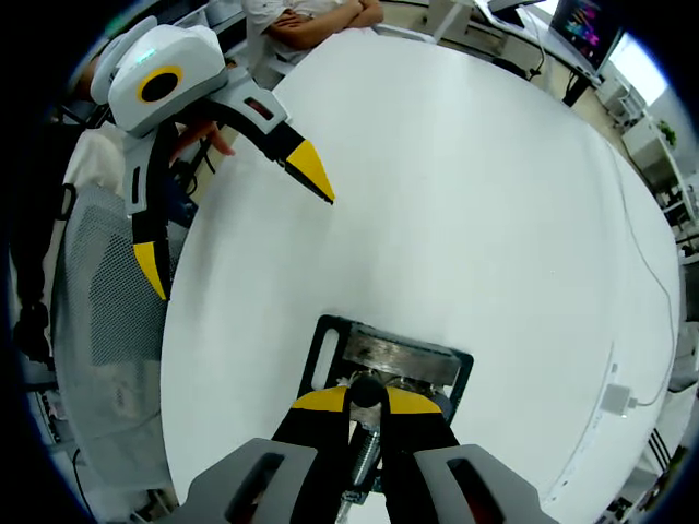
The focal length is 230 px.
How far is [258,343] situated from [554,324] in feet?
0.980

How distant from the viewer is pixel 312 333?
189 mm

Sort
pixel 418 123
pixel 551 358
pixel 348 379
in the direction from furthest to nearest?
pixel 418 123 → pixel 551 358 → pixel 348 379

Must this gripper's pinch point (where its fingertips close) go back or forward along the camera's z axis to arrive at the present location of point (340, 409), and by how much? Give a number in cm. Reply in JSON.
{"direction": "back", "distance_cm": 4.5}

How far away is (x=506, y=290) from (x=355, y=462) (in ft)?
0.651

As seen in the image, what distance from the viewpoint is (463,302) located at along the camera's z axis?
0.189m

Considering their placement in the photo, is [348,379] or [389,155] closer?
[348,379]

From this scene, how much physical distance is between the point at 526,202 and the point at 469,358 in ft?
0.590

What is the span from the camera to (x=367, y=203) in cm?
20.4

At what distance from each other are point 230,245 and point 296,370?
5.38 inches

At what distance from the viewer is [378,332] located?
16.7 centimetres

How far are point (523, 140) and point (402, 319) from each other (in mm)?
286

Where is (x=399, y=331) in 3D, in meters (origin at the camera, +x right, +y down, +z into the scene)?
(0.031, 0.044, 0.187)

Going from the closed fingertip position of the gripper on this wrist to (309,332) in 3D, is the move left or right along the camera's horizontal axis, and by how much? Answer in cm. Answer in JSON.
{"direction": "left", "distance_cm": 4.8}

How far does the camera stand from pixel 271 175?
21.2cm

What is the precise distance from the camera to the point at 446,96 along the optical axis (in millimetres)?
224

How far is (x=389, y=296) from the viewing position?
0.628 ft

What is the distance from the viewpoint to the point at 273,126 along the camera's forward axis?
0.121 meters

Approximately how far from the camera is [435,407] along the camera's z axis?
8.2cm

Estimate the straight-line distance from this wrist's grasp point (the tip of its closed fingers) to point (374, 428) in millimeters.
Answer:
44

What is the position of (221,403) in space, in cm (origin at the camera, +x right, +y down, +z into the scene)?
(-14.5, 12.9, 18.2)

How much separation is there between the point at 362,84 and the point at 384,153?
13.6cm

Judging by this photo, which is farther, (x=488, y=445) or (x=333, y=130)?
(x=333, y=130)

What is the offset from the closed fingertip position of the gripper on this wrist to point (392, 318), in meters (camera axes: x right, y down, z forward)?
(0.021, -0.029, 0.063)

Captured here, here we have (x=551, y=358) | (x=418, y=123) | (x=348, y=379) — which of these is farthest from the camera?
(x=418, y=123)

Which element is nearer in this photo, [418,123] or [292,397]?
[292,397]

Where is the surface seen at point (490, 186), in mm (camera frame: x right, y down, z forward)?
(136, -97, 203)
